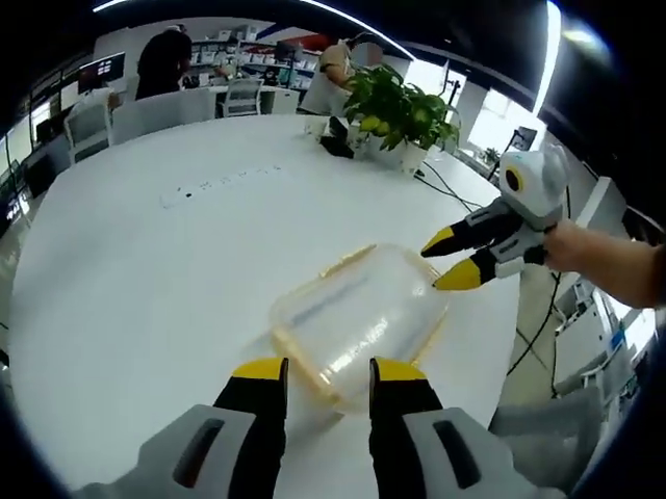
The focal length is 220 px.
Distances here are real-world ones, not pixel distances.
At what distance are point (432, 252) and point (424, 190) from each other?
0.450m

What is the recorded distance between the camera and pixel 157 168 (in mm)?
367

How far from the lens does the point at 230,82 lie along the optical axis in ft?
6.067

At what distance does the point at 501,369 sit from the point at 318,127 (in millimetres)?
759

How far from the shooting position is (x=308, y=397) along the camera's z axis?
0.175 m

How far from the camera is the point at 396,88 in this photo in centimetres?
46.7

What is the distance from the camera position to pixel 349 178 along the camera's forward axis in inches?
20.04

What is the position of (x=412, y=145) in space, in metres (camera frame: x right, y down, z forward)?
(0.246, -0.331, 0.549)

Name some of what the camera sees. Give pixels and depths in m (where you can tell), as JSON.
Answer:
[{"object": "potted plant", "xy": [401, 105], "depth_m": 0.487}, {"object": "white table", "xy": [156, 260], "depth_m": 0.225}, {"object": "clear plastic container", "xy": [354, 317]}]

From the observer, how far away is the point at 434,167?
2.865 feet

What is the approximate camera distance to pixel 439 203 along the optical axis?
571mm

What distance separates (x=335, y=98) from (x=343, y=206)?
3.672 feet

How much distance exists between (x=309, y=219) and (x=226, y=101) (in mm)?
2802

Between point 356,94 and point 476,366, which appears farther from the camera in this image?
point 356,94

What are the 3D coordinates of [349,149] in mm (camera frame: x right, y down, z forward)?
(65, -341, 628)

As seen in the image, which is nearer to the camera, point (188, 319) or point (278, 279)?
point (188, 319)

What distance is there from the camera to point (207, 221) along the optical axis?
11.59 inches

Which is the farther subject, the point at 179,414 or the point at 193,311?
the point at 193,311
